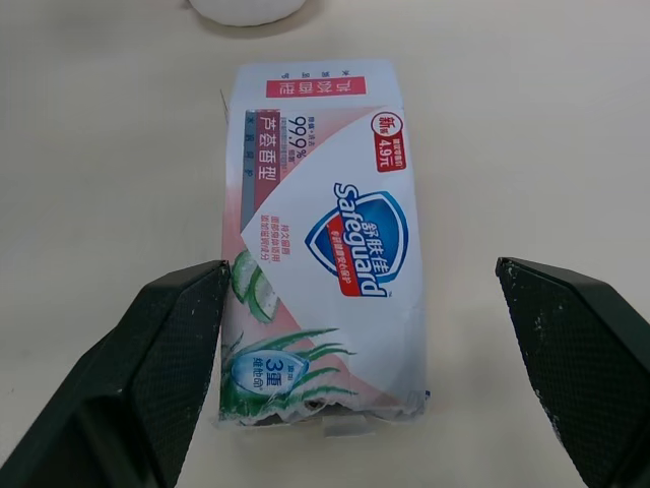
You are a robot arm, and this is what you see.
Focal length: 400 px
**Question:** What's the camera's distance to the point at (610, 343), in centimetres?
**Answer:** Around 6.1 cm.

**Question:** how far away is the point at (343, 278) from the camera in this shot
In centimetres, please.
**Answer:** Roughly 10.0 cm.

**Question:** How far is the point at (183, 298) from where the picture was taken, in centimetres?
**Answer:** It's roughly 7.2 cm from the lens.

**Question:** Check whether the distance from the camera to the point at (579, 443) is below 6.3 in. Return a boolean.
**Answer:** true

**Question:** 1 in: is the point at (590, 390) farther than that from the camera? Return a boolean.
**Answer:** true

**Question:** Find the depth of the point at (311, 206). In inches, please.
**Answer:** It's 4.3 in away.

